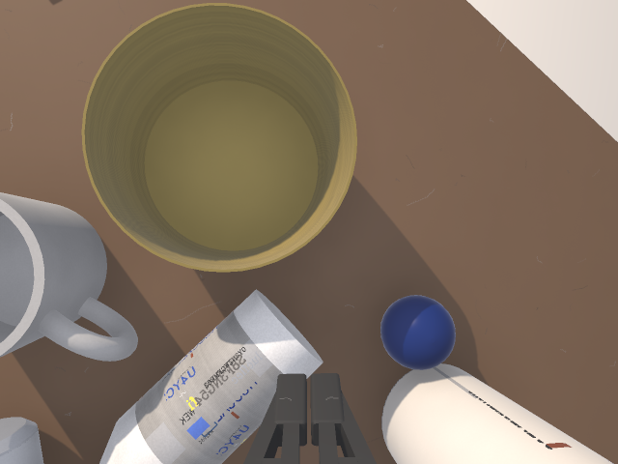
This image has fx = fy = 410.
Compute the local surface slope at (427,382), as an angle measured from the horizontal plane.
90 degrees
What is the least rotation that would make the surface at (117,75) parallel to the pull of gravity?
1 degree
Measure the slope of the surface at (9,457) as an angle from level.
63 degrees
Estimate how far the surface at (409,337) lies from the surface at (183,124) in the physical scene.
16.6 cm
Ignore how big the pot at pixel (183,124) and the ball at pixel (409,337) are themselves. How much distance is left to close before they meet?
6.3 cm
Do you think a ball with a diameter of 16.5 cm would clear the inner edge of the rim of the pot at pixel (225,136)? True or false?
False
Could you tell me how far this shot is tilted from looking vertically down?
7 degrees
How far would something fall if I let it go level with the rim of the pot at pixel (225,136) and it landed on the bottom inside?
6.4 cm
